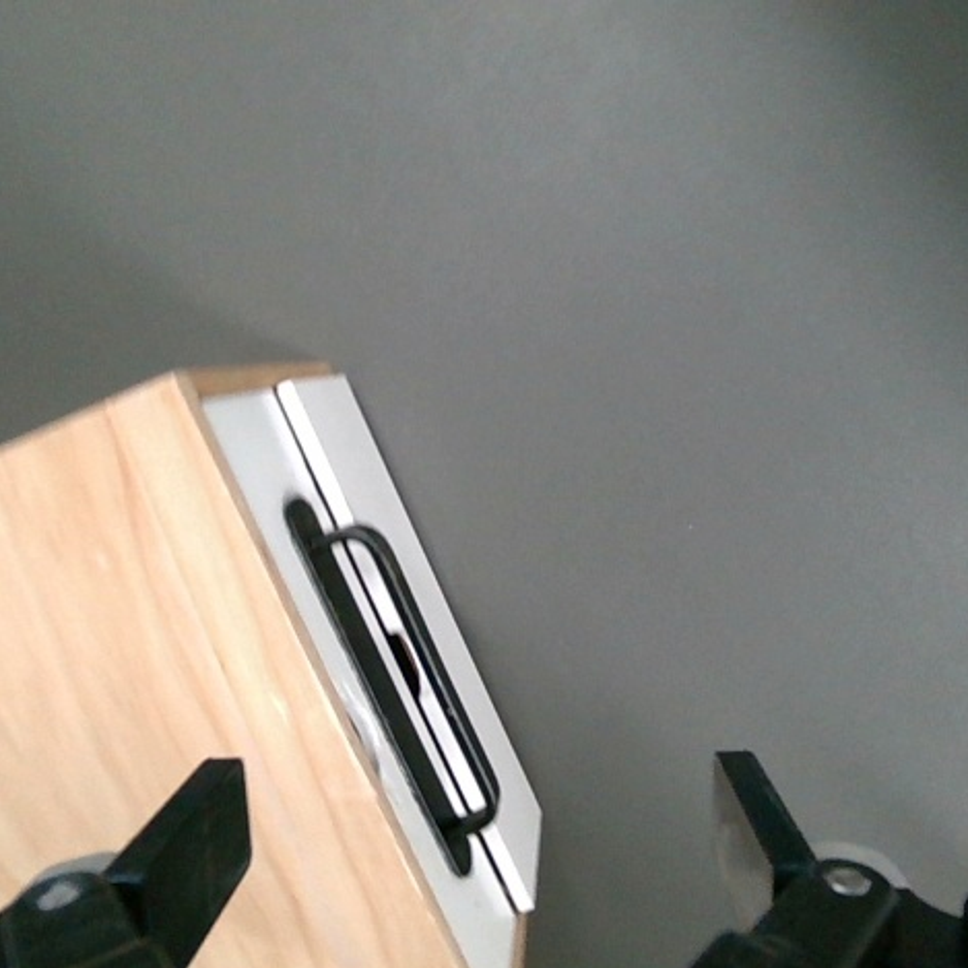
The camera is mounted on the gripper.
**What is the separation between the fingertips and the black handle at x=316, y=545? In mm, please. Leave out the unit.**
226

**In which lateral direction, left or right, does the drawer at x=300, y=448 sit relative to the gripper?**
left

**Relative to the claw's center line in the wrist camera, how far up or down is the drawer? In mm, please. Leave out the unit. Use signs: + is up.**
+69

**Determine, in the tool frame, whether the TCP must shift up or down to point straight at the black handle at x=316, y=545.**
up

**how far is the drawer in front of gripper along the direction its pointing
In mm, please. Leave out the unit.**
258

